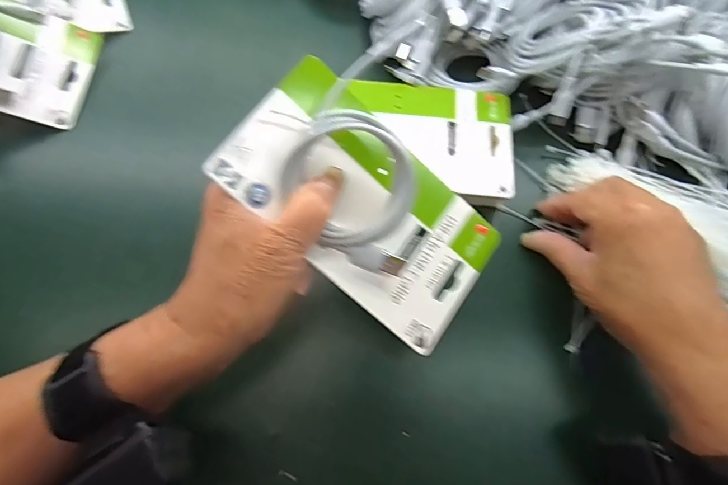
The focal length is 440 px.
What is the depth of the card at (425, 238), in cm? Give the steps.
Edge pixels: (249, 112), (467, 298)
Real span ≈ 18.5 cm
Apparent span = √((467 - 249)² + (298 - 112)²) = 287 px
Distance from the camera = focal length × real span / apparent span = 440 × 18.5 / 287 = 28.4 cm
